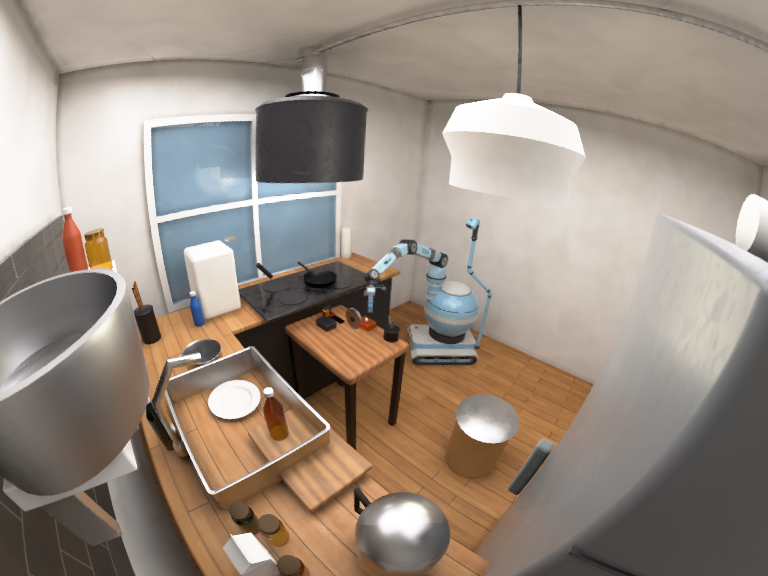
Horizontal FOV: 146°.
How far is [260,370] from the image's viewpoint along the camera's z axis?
1291mm

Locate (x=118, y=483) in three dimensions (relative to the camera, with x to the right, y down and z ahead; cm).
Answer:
(-117.7, 86.7, 75.8)

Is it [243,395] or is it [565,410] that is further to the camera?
[565,410]

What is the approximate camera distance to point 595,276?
2.34m

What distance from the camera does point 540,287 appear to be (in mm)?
2781

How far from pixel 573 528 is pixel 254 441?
1.00 meters

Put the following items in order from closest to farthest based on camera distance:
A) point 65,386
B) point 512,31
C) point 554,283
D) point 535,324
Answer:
point 65,386 < point 512,31 < point 554,283 < point 535,324

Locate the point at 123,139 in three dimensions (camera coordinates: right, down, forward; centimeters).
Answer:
(-160.4, -91.4, 120.3)

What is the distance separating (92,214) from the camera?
3.965ft

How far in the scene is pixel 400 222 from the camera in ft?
11.22

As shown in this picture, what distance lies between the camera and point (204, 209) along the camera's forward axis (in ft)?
5.81

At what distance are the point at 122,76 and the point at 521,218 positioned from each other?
348.1 cm

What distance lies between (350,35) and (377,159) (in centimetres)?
156.3

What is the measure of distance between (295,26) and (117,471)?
1.83 m

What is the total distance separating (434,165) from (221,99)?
7.828ft

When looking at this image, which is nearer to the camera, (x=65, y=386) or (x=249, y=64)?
(x=65, y=386)

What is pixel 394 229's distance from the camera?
338.6 centimetres

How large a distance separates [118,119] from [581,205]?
3617mm

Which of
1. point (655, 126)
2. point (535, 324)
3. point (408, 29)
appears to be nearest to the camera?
point (408, 29)

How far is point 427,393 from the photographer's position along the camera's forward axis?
2499 millimetres

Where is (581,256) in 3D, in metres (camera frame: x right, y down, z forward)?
(1.848, -0.295, 2.399)

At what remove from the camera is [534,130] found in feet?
2.23

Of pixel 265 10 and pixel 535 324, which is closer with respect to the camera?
pixel 265 10
